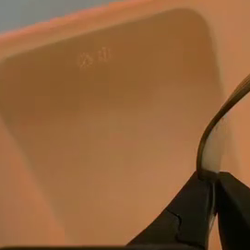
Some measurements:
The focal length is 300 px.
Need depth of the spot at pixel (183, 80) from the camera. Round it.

0.15 m.

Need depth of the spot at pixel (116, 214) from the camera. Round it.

0.17 m.

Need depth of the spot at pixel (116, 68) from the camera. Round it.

0.15 m.

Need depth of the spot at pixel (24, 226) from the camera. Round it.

0.17 m.

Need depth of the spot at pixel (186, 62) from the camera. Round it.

0.15 m.

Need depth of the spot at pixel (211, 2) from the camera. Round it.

0.14 m.

